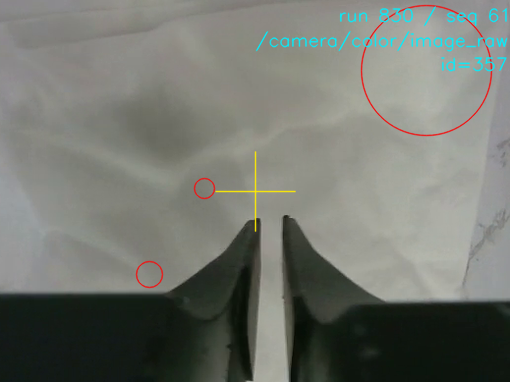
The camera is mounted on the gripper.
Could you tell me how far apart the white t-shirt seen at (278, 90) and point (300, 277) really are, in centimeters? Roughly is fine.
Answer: About 13 centimeters
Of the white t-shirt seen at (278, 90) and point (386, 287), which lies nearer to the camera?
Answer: The white t-shirt seen at (278, 90)
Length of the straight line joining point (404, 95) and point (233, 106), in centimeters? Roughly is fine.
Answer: About 10 centimeters
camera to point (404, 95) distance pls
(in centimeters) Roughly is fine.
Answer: About 21 centimeters
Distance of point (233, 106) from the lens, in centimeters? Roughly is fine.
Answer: About 19 centimeters
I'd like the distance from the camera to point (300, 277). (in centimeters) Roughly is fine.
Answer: About 9 centimeters
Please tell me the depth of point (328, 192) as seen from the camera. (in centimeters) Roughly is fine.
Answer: About 22 centimeters
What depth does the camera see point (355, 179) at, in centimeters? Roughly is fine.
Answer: About 22 centimeters
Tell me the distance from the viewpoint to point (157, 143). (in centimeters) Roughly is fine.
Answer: About 19 centimeters
